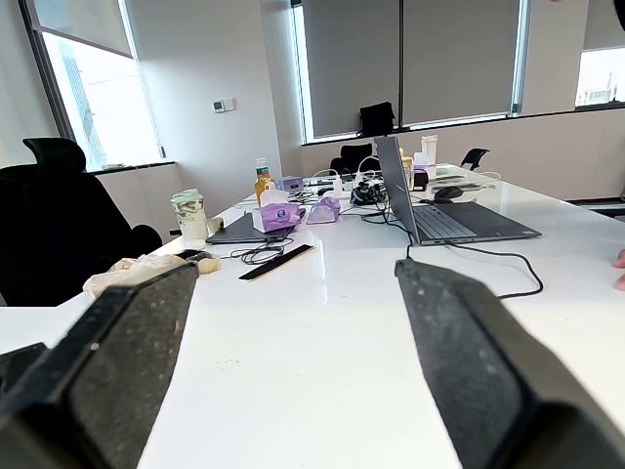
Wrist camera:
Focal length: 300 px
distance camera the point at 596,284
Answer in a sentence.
Measured from the camera, the point at 596,284 is 17.1 in away.
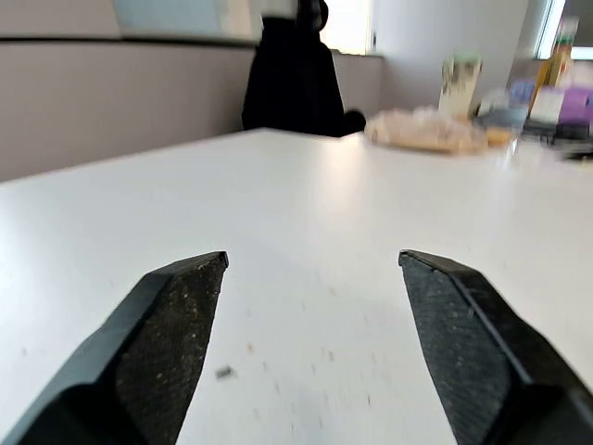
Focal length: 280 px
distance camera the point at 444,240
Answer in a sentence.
Measured from the camera, the point at 444,240 is 9.0 in away.
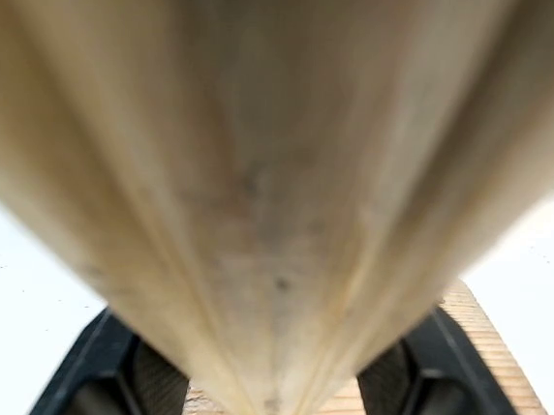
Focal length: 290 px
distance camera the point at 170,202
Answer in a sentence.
Measured from the camera, the point at 170,202 is 1.6 in away.
